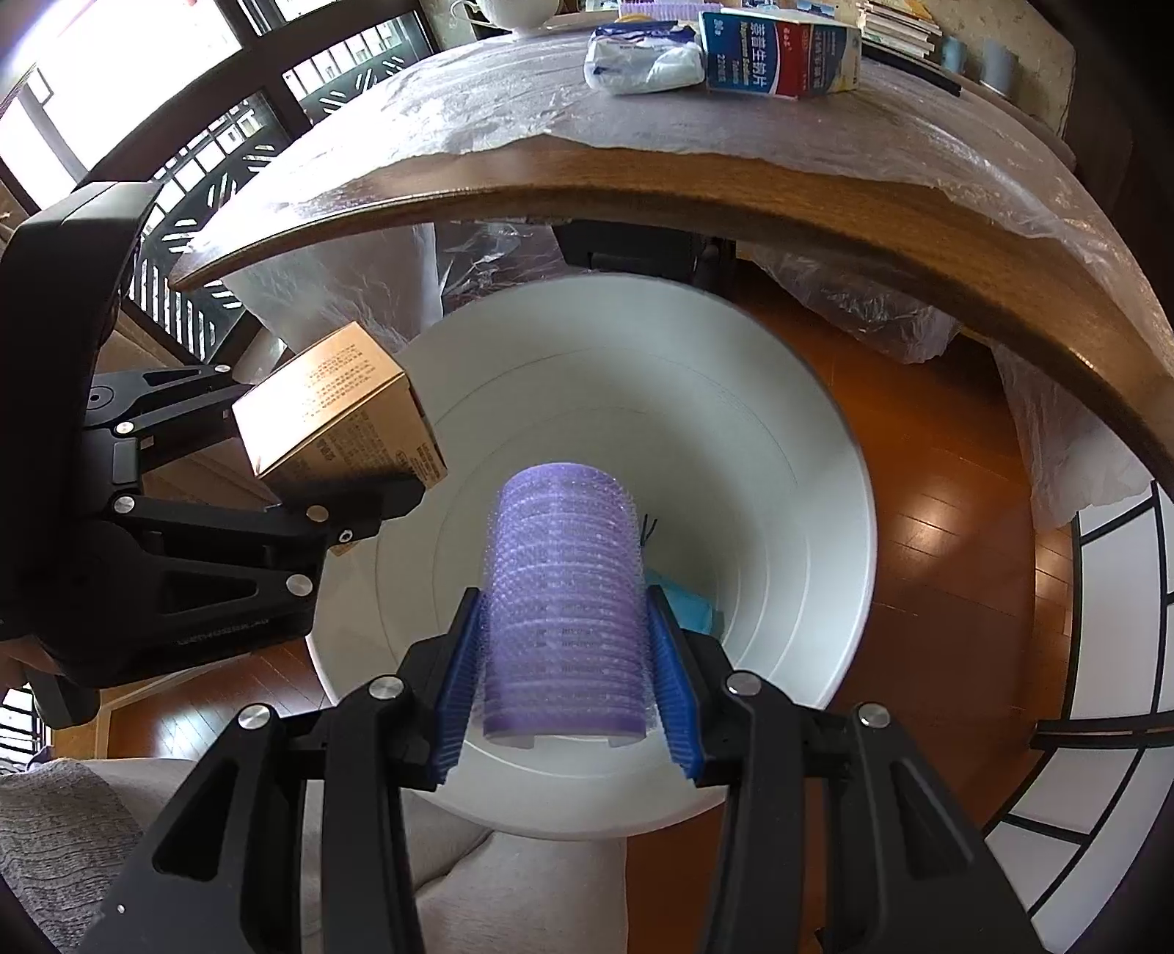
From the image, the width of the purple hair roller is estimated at four centimetres.
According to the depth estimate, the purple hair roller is ten centimetres from the camera.
